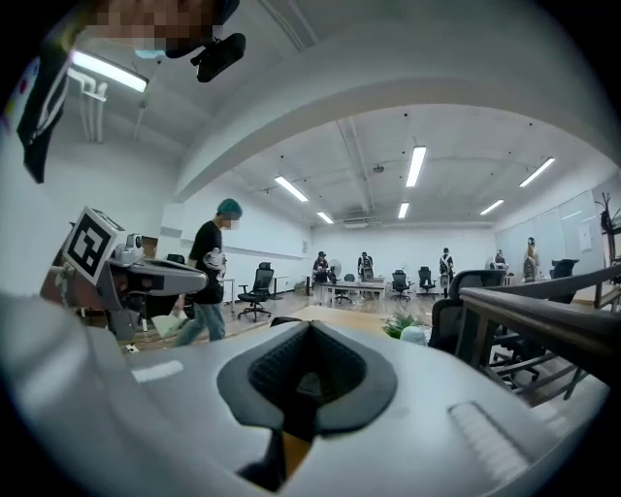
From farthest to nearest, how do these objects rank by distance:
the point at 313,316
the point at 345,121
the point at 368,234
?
the point at 368,234 → the point at 345,121 → the point at 313,316

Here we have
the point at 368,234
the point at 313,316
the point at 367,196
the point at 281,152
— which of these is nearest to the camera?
the point at 313,316

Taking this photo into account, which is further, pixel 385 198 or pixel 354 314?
pixel 385 198

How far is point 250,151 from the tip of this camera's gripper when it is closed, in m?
1.677

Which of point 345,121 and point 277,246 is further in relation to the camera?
point 277,246

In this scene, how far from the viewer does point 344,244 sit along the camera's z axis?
21.061 feet

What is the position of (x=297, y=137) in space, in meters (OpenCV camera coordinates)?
(-0.268, -2.183, 2.491)

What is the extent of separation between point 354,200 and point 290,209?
2459 millimetres

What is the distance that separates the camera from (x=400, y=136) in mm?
2380

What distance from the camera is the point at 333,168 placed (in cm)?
344.4

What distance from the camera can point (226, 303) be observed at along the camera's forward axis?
11.112 feet

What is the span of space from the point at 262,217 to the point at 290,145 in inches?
95.04

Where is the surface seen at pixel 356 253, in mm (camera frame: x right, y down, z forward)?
(1990, 260, 6236)

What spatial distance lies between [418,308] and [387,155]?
429.5 centimetres

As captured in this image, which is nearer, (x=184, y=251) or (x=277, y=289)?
(x=184, y=251)

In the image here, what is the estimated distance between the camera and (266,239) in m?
4.621

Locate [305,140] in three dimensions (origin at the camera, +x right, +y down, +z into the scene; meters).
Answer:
(-0.117, -2.165, 2.564)

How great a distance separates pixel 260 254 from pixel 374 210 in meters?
4.903

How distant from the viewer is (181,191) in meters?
1.901

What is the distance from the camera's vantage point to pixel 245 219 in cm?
390.2

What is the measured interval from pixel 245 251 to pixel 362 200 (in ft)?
13.849

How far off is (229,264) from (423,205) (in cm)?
719.2

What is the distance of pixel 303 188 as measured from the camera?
14.447ft

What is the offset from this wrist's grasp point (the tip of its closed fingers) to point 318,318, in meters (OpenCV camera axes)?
(0.062, 0.447, 0.867)

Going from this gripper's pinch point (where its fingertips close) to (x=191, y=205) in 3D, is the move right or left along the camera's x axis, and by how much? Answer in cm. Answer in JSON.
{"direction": "left", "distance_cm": 257.7}

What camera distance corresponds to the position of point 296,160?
10.373 ft

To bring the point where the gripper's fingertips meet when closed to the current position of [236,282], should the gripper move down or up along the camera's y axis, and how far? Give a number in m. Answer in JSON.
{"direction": "down", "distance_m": 0.901}
